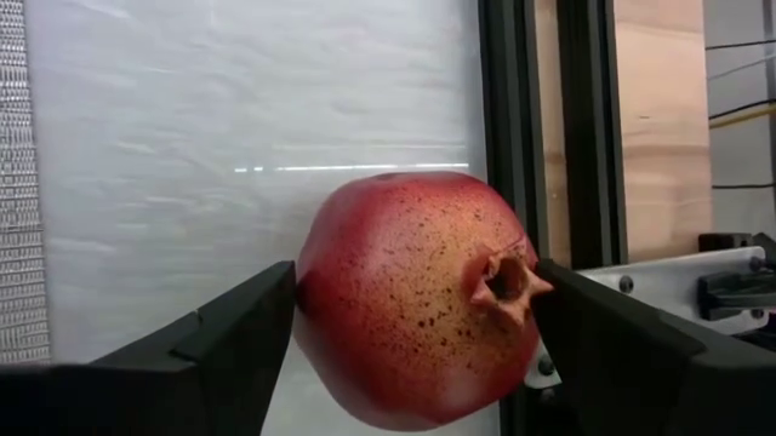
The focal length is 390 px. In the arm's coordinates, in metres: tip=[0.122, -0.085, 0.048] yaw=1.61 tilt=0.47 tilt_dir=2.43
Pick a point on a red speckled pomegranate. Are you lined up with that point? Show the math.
Red speckled pomegranate: at (412, 302)
Where the gripper would land: (423, 285)
Error right in the image ≈ -0.009 m
Error up in the image ≈ -0.002 m
Image right, in the arm's axes = (cos(yaw), sin(yaw)) = (cos(1.61), sin(1.61)) = (-0.039, 0.999)
Image up, in the arm's axes = (-sin(yaw), cos(yaw)) = (-0.999, -0.039)
Move = error right × image right + error up × image up = -0.009 × (-0.039, 0.999) + (-0.002) × (-0.999, -0.039) = (0.002, -0.009) m
New position = tip + move = (0.122, -0.085) + (0.002, -0.009) = (0.124, -0.094) m
Length of the move = √(0.002² + (-0.009)²) = 0.009 m
Lined up (within 0.02 m)? 0.009 < 0.02, so yes
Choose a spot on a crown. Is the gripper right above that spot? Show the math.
Crown: at (503, 281)
Where the gripper would land: (423, 285)
Error right in the image ≈ 0.015 m
Error up in the image ≈ 0.002 m
Image right, in the arm's axes = (cos(yaw), sin(yaw)) = (cos(1.61), sin(1.61)) = (-0.039, 0.999)
Image up, in the arm's axes = (-sin(yaw), cos(yaw)) = (-0.999, -0.039)
Move = error right × image right + error up × image up = 0.015 × (-0.039, 0.999) + 0.002 × (-0.999, -0.039) = (-0.003, 0.015) m
New position = tip + move = (0.122, -0.085) + (-0.003, 0.015) = (0.119, -0.070) m
Length of the move = √((-0.003)² + 0.015²) = 0.015 m
Lined up (within 0.02 m)? 0.015 < 0.02, so yes
